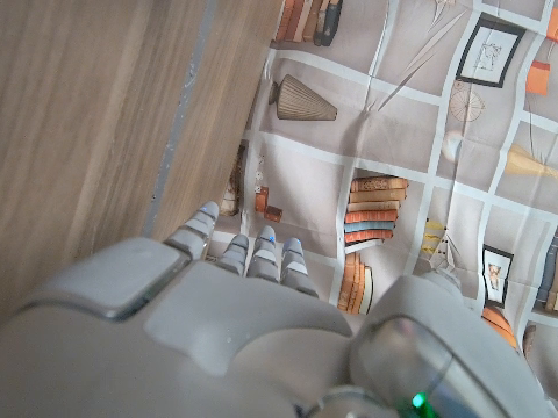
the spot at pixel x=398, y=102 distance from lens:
50.4 cm
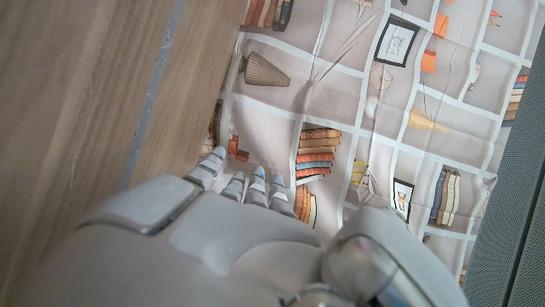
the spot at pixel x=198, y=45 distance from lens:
28.7 cm
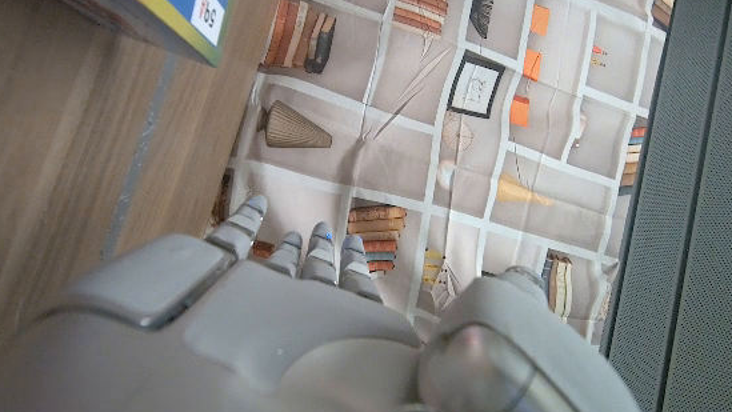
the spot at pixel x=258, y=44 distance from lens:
48.1 cm
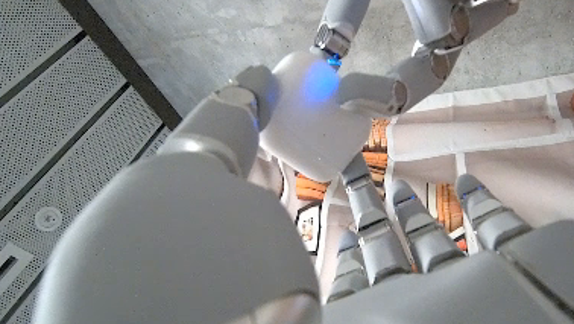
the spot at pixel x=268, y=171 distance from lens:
93.4 cm
